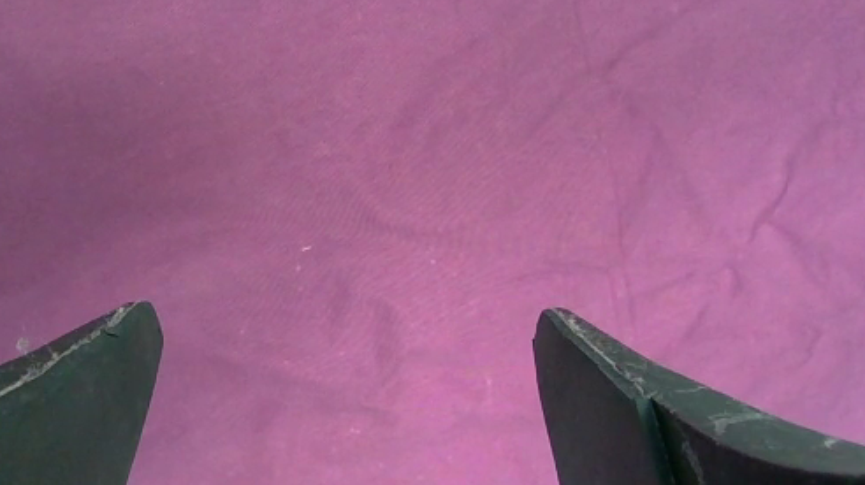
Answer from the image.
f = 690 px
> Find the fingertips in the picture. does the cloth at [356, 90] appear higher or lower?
Higher
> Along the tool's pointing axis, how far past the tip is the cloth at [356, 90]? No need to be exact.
About 0.12m
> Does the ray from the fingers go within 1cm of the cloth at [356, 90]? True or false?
False
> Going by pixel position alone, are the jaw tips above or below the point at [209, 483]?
Above
